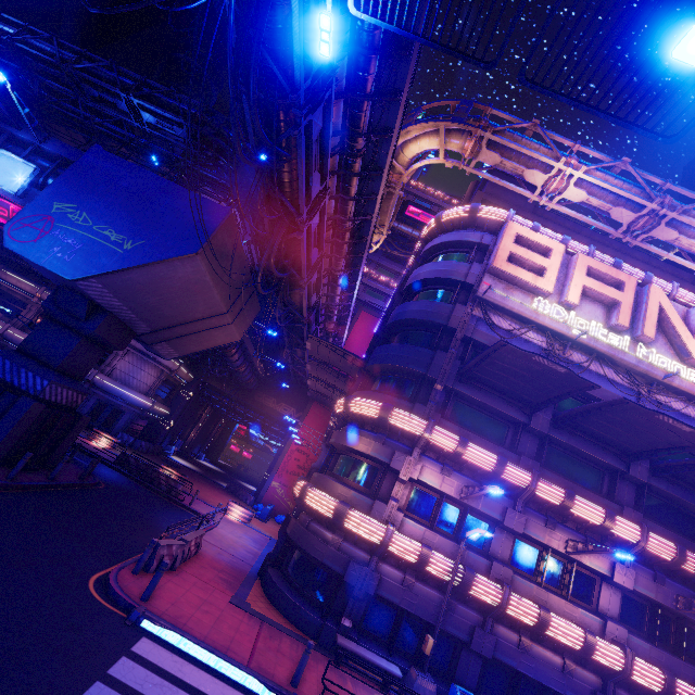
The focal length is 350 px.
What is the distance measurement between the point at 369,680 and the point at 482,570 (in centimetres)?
585

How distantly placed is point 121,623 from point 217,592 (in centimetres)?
459

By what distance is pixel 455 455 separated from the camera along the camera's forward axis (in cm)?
1539

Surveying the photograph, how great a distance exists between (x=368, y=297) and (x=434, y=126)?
35.3 metres

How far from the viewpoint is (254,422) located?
147ft

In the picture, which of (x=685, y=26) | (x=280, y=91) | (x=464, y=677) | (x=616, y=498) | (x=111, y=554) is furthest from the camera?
(x=616, y=498)

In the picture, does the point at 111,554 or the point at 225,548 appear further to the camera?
the point at 225,548

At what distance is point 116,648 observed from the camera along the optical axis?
801cm

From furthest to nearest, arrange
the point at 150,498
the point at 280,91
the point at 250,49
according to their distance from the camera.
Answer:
the point at 150,498
the point at 250,49
the point at 280,91

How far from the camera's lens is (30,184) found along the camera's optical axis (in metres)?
15.0

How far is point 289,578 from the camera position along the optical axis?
1520cm

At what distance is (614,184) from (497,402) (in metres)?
12.7

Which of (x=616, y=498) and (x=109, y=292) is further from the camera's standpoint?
(x=616, y=498)

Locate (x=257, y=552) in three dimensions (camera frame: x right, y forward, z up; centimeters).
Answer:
(-535, 2073, -1221)

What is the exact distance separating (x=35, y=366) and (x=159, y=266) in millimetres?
7205

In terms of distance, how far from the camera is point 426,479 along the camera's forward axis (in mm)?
15477

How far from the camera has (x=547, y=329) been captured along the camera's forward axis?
1791 centimetres

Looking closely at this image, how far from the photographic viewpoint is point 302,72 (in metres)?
9.55

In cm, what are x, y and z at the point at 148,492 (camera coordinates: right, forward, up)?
(-1266, 2208, -921)

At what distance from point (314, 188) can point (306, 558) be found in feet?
52.5

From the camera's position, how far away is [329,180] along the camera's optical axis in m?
16.6

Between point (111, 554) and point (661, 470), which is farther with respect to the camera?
point (661, 470)

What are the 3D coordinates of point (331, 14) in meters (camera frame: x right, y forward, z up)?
(-0.31, 6.81, 6.52)
